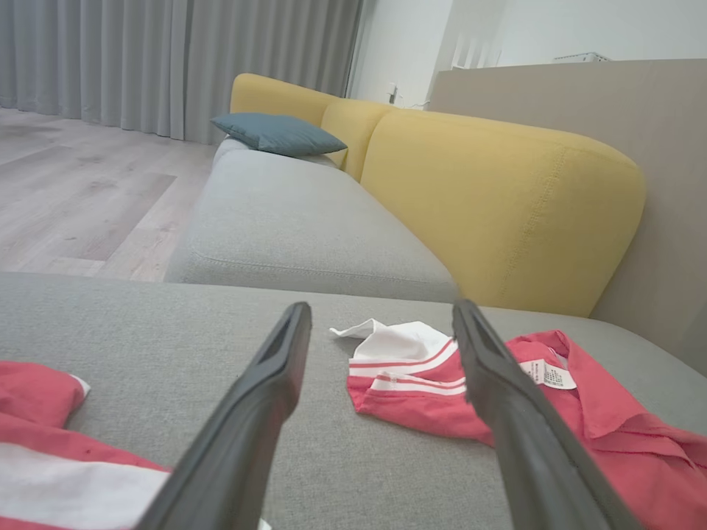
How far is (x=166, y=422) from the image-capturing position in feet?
0.813

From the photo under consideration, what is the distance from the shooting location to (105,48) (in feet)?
9.825

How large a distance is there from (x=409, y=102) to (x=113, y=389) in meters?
2.087

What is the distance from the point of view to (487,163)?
0.790 metres

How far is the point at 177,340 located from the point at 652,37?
1470 mm

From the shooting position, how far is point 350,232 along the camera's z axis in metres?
0.775

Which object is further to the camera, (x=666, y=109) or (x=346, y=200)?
(x=346, y=200)

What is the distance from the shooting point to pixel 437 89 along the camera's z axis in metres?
1.759

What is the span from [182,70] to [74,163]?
160.2cm

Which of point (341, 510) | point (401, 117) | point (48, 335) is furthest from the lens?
point (401, 117)

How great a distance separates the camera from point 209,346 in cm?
32.8

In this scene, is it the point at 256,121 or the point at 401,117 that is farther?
the point at 256,121

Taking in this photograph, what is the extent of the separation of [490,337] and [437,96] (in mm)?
1902

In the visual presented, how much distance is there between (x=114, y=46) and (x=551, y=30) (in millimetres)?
3270

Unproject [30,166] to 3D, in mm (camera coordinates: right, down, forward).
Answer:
(-1564, -477, 1810)

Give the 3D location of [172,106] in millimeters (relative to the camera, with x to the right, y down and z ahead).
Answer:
(-1567, -1382, 3265)

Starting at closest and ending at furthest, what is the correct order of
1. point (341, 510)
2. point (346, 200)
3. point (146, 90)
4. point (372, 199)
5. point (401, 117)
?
point (341, 510) < point (346, 200) < point (372, 199) < point (401, 117) < point (146, 90)

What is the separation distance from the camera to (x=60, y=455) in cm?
19.0

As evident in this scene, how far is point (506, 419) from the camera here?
6.8 cm

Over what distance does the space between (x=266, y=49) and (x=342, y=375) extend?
11.994 ft

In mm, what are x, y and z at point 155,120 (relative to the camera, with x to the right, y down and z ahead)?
(-1728, -1265, 3281)

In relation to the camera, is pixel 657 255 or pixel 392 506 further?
pixel 657 255

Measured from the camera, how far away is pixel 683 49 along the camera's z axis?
0.921 metres
